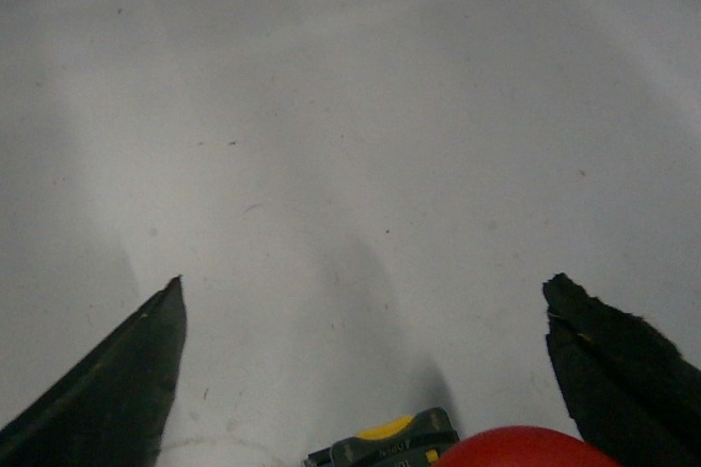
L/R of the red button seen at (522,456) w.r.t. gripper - right
